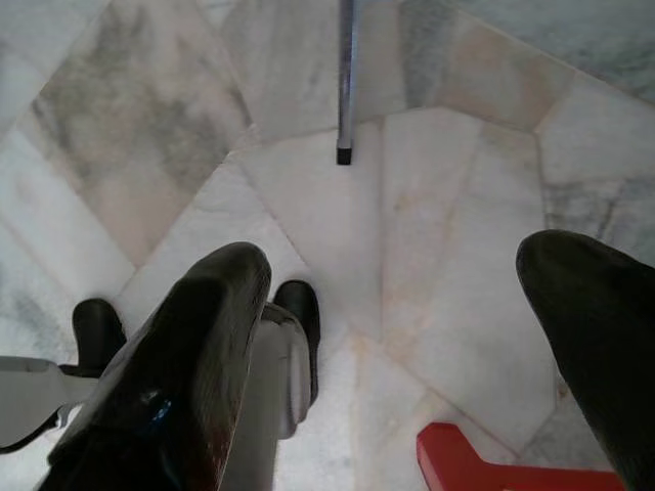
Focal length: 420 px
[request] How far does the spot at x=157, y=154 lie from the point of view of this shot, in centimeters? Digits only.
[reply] 65.3
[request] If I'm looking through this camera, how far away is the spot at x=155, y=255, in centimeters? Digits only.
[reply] 65.0
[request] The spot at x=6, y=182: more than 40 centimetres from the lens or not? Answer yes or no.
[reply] yes
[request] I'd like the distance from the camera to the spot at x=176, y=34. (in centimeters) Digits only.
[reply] 65.7
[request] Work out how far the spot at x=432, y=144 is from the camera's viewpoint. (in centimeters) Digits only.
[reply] 63.2
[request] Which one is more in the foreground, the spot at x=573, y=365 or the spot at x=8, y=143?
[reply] spot at x=573, y=365
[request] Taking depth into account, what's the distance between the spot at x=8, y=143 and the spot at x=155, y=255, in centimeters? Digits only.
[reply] 30.8
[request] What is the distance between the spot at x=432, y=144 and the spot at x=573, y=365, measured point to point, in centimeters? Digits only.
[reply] 58.8
